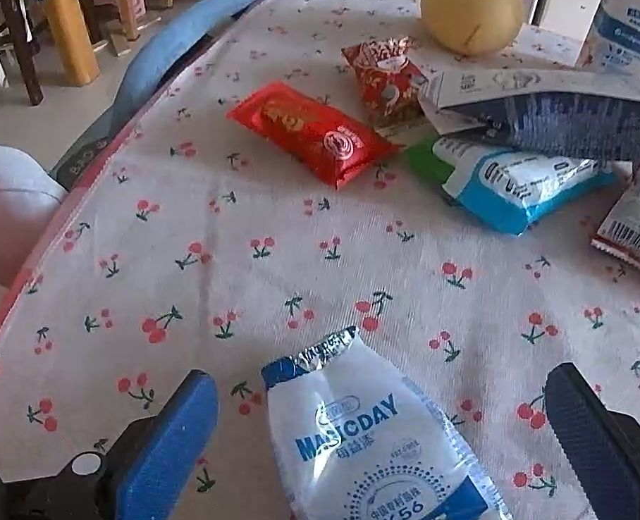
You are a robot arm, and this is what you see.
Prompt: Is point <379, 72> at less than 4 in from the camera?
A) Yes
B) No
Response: B

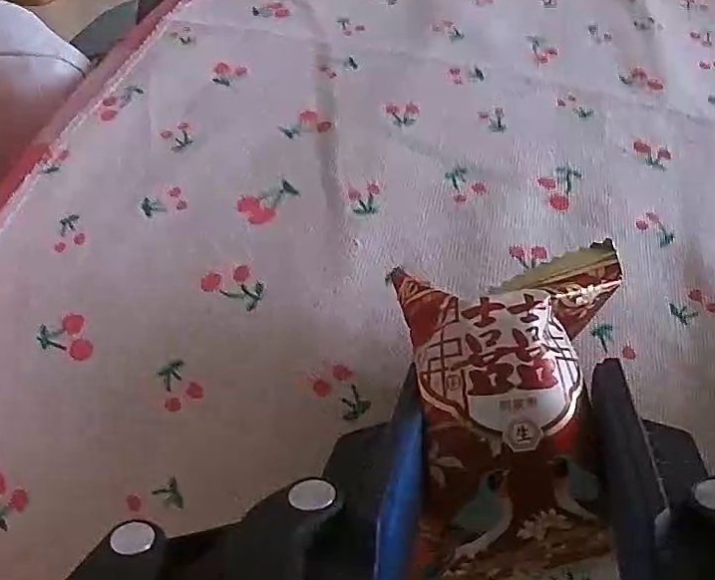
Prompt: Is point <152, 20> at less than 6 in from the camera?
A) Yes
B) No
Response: B

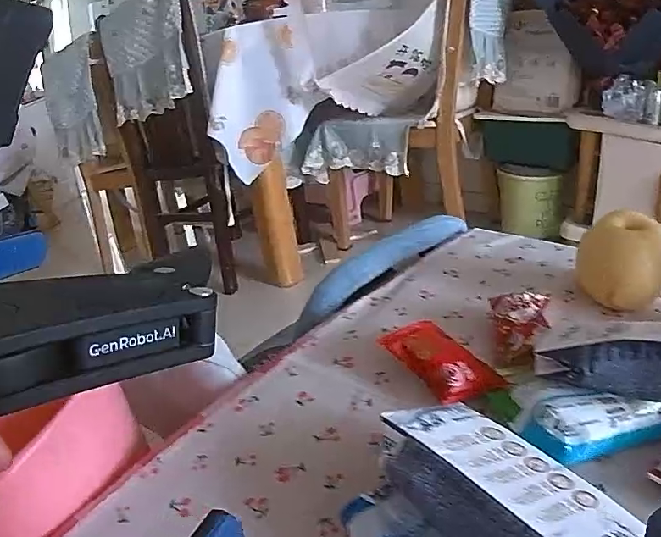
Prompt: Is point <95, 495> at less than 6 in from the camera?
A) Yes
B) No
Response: B

